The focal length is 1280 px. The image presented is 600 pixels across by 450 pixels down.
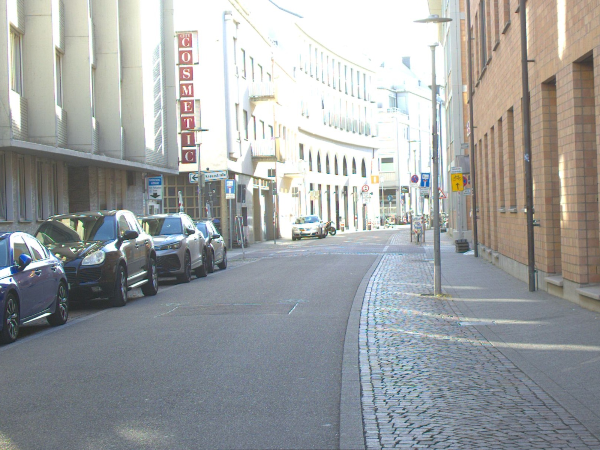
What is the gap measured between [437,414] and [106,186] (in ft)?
93.0

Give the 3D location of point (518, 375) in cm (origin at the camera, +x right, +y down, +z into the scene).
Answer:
(196, 134, 1153)

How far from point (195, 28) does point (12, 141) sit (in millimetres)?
32988

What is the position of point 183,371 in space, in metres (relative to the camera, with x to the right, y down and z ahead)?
(-1.09, 1.36, 12.02)

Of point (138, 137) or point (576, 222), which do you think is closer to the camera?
point (576, 222)

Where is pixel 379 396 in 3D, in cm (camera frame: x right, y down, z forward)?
(64, 137, 1032)

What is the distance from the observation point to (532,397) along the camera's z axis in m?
10.2

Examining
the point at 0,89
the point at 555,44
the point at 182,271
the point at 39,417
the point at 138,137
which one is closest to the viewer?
the point at 39,417

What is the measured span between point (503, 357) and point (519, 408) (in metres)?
3.56

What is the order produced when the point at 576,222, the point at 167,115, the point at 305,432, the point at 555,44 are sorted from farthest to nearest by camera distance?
the point at 167,115
the point at 555,44
the point at 576,222
the point at 305,432

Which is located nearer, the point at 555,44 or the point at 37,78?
the point at 555,44

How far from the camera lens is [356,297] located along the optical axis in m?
21.9

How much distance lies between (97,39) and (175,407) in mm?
24575

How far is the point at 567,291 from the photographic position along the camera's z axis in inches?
804

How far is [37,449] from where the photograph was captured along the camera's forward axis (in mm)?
8088

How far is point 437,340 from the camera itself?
48.9 feet

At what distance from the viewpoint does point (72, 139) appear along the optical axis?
103ft

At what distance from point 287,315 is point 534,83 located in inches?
255

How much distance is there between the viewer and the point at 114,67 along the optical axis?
121 feet

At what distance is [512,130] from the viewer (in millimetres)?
30186

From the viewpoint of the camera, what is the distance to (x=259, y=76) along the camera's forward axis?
218 feet

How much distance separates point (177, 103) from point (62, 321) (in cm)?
2854

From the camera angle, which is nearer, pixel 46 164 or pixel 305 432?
pixel 305 432
